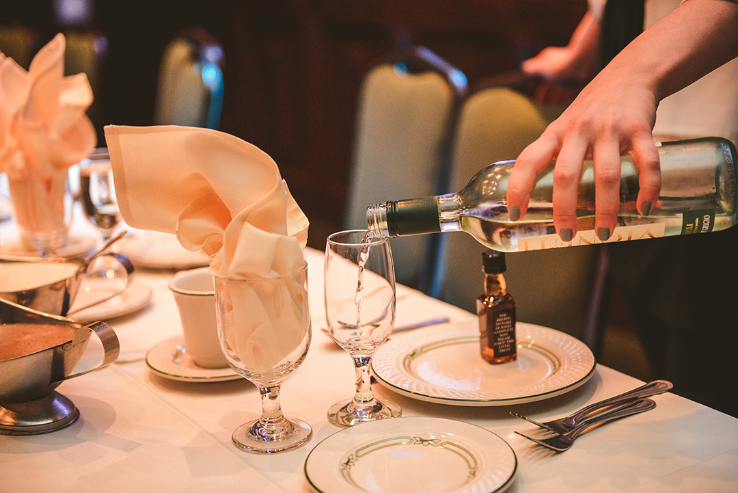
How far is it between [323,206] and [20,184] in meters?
2.97

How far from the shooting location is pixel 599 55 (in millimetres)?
1293

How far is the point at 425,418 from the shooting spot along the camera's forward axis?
2.22ft

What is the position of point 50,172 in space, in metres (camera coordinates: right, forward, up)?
(-0.60, 1.26, 0.14)

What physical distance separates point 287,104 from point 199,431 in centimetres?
380

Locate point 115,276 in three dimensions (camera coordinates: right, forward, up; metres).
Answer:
(-0.46, 1.22, -0.06)

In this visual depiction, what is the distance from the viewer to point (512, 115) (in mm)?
1352

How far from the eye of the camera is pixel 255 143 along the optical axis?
443cm

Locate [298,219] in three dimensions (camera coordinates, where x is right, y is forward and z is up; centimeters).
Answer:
(-7, 70, 3)

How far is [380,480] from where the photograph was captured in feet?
1.93

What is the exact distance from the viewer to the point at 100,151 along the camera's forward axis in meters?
1.77

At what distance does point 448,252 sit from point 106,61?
13.0 ft

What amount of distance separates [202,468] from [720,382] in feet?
3.09

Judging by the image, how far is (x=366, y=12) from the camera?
3.64 meters

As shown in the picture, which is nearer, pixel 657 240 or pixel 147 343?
pixel 147 343

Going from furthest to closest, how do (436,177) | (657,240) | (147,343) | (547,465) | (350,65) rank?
1. (350,65)
2. (436,177)
3. (657,240)
4. (147,343)
5. (547,465)

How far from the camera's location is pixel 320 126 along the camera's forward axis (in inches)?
161

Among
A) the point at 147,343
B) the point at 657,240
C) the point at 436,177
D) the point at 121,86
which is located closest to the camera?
the point at 147,343

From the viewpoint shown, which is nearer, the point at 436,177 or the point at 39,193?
the point at 39,193

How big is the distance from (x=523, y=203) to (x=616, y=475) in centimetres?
27

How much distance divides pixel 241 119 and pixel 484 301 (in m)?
4.07

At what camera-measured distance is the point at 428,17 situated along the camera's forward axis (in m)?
3.37

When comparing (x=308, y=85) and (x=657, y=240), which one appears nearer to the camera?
(x=657, y=240)
